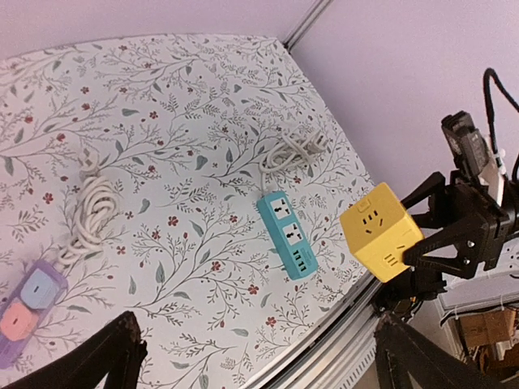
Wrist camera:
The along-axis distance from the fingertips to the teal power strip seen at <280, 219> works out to 13.7 inches.
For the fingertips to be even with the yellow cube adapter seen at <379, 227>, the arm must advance 4.8 inches.
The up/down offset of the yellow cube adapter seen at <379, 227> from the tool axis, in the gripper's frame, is 1.3 inches down.
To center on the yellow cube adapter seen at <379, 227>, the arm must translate right.
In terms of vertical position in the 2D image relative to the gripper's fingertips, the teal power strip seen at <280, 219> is further up.
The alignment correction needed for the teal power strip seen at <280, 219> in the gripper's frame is 1.5 inches to the right and 6.2 inches down.
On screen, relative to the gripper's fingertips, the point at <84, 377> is lower.
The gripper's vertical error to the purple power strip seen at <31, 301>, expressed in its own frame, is 4.4 inches down.
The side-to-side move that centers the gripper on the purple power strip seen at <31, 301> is 9.6 inches to the left.
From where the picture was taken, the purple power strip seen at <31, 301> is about 8.4 inches away.
